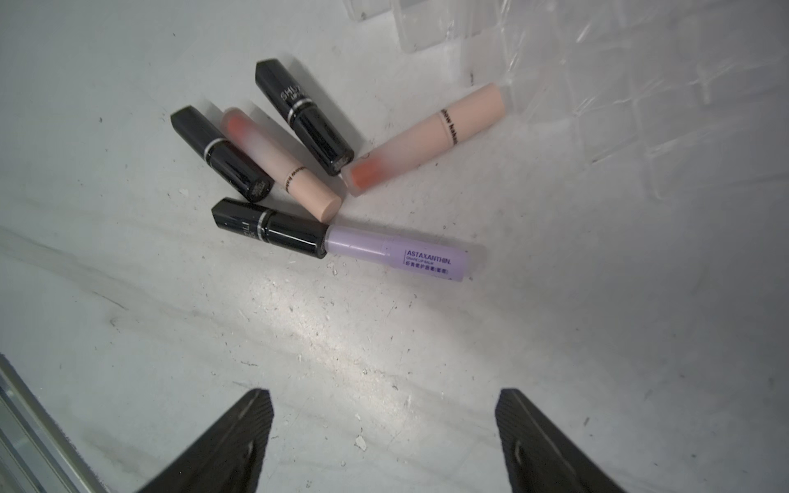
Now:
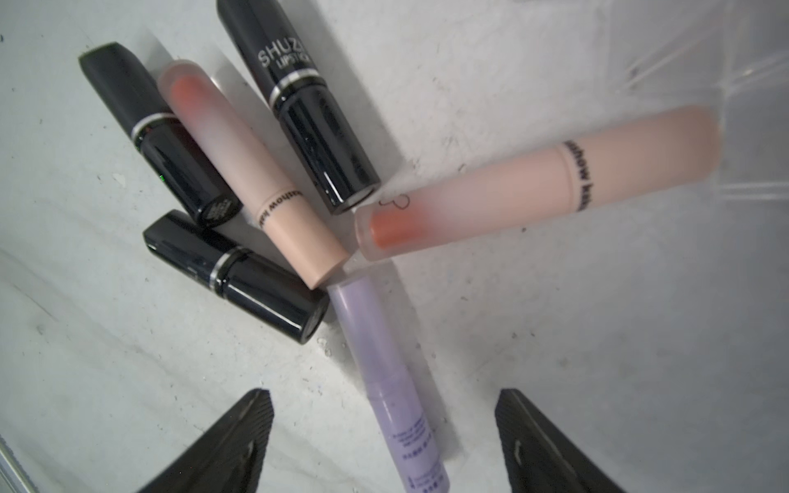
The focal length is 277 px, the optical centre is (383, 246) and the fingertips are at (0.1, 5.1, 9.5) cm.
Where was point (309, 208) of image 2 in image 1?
[314, 174]
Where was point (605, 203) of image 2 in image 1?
[466, 136]
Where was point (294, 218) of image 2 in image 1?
[306, 179]
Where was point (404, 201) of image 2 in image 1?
[367, 156]
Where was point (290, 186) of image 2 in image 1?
[301, 164]
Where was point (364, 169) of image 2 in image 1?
[343, 144]
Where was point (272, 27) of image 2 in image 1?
[285, 82]
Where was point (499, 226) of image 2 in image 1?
[417, 158]
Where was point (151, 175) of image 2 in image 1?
[209, 181]
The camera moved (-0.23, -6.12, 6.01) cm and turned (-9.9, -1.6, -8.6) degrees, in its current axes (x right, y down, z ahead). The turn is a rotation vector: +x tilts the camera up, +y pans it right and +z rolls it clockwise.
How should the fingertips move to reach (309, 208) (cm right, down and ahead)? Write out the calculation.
In image 1: (314, 174)
Lens distortion: small
Without the rotation = (314, 174) rotated by (9.9, 1.6, 8.6) degrees = (334, 111)
Parallax in y = 111 − 208 = -97 px
Pixels from centre = 111 − 246 = -135 px
Depth = (focal length × move down − pixels from centre × move ahead) / parallax = (277 × (-6.12) − (-135) × 6.01) / (-97) = (-1695.24 − (-811.35)) / (-97) = -883.89 / (-97) = 9.1 cm
Right of the camera = (x − centre x) × depth / focal length = (309 − 383) × 9.1 / 277 = -2.4 cm
Down from the camera = (y − centre y) × depth / focal length = (208 − 246) × 9.1 / 277 = -1.2 cm
From the fingertips = (right, down, depth) − fingertips = (-2.4, -1.2, 9.1) − (0.1, 5.1, 9.5) = (-2.5, -6.3, -0.4) cm
Between the fingers? no
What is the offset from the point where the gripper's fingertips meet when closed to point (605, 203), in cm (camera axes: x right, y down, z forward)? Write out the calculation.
In image 1: (466, 136)
Lens distortion: small, but non-square pixels can throw off triangulation
Depth by eye ≈ 7.6 cm
Right of the camera = (x − centre x) × depth / focal length = (605 − 383) × 7.6 / 277 = 6.1 cm
Down from the camera = (y − centre y) × depth / focal length = (203 − 246) × 7.6 / 277 = -1.2 cm
From the fingertips = (right, down, depth) − fingertips = (6.1, -1.2, 7.6) − (0.1, 5.1, 9.5) = (6.0, -6.3, -1.9) cm
Between the fingers? no
